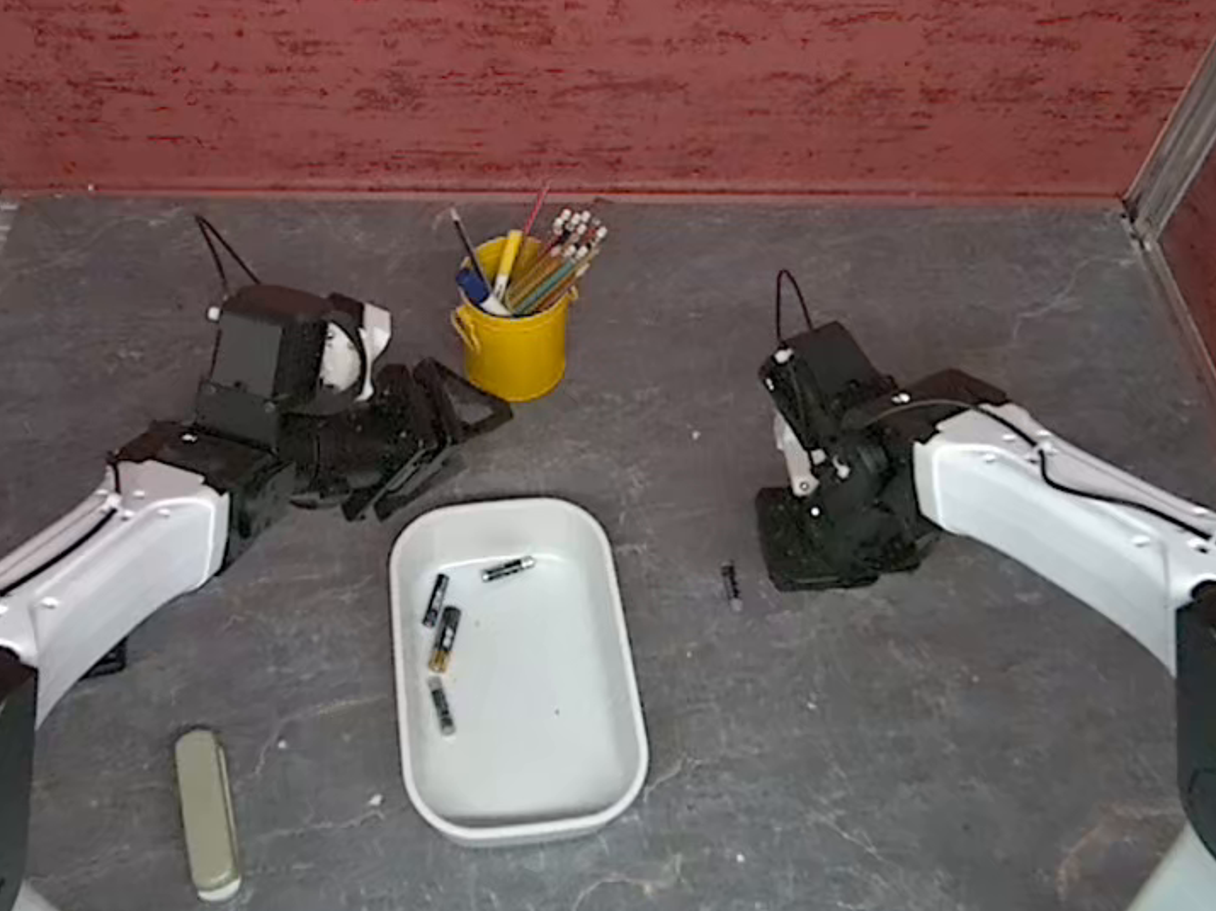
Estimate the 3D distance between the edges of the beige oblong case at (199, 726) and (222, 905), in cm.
11.4
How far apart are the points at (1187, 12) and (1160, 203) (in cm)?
21.4
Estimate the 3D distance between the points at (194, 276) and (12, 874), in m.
0.743
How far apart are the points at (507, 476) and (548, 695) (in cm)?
19.8
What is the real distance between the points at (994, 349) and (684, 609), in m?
0.400
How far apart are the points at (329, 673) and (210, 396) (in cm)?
31.1
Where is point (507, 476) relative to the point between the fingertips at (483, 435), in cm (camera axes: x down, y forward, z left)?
5.1, 16.6, -1.7
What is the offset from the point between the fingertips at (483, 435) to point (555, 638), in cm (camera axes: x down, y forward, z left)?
15.9, 5.8, -5.3
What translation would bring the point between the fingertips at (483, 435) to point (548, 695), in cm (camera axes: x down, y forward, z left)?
19.5, 3.4, -4.7
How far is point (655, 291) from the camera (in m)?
1.169
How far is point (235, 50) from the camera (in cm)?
112.8
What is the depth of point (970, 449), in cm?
62.6
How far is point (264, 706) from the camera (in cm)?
90.5
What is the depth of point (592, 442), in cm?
105.7
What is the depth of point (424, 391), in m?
0.794
